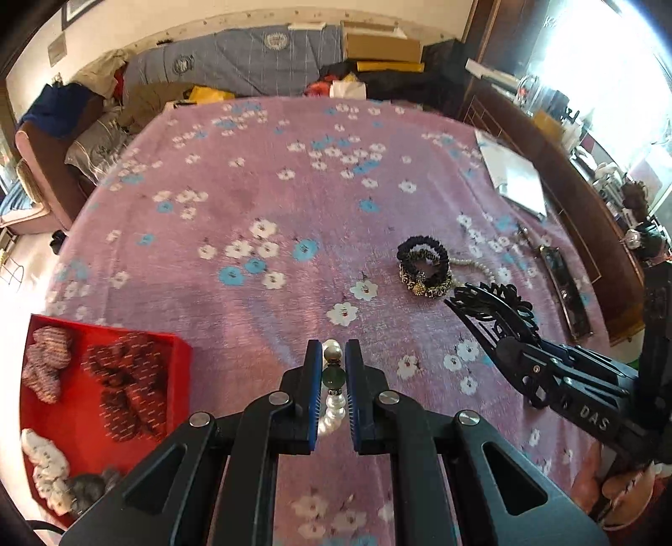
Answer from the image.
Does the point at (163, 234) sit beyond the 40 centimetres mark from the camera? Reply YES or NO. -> NO
